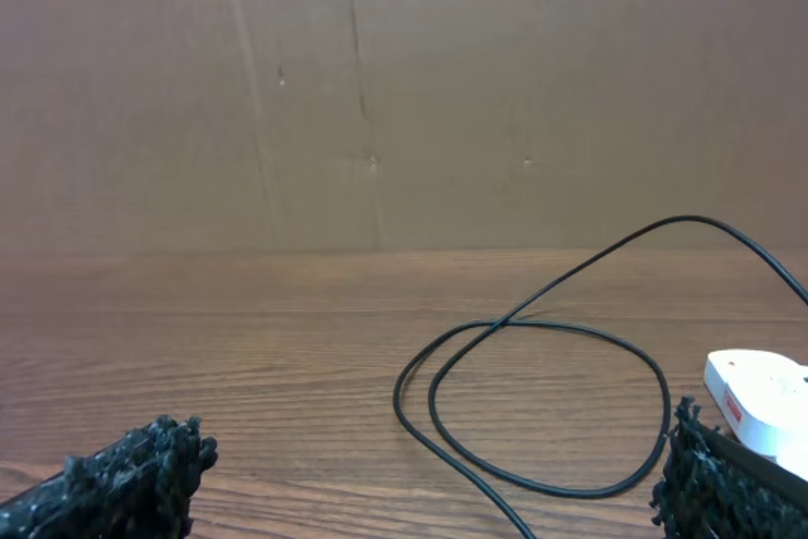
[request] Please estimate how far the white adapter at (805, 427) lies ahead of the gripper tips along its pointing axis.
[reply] ~5.3 in.
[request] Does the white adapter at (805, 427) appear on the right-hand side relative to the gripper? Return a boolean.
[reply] True
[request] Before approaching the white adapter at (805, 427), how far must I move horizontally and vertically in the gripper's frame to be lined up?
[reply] Right 7.9 in, then down 4.7 in.
